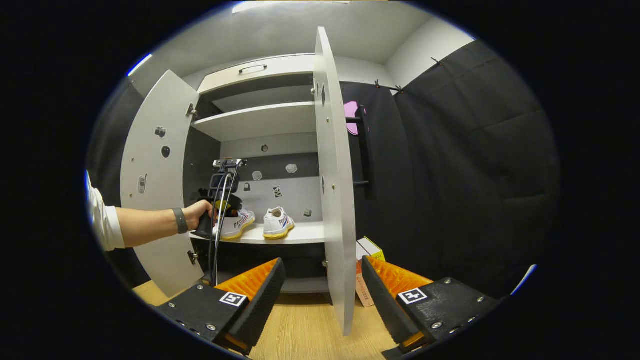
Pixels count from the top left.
Question: how far between the small cardboard box at column 370, row 249 and the shoe cabinet at column 260, row 120
Reply in plain English.
Answer: approx 66.8 cm

Question: Work out how far the surface at column 387, row 192 is from the camera's viewpoint. Reply in plain English.
Answer: Depth: 88.6 cm.

Question: What distance is the shoe cabinet at column 260, row 120 from the camera at? Reply in plain English.
Answer: 53.2 cm, roughly.

Question: What distance is the surface at column 208, row 181 from the camera at? Reply in plain English.
Answer: Roughly 59.3 cm from the viewpoint.

Question: Find the real distance, not the image one, between the surface at column 268, row 87 and the surface at column 387, row 192. Reply in plain English.
Answer: ~87.4 cm

Question: please estimate depth for the surface at column 249, row 76
Reply in plain English.
Answer: Looks like 42.5 cm.

Question: If I'm looking through this camera, how far away is the surface at column 355, row 150? Reply in plain English.
Answer: About 91.4 cm.

Question: Please identify which of the surface at column 399, row 118 and the surface at column 327, row 296 is nearest the camera. Reply in plain English.
Answer: Closer: the surface at column 327, row 296

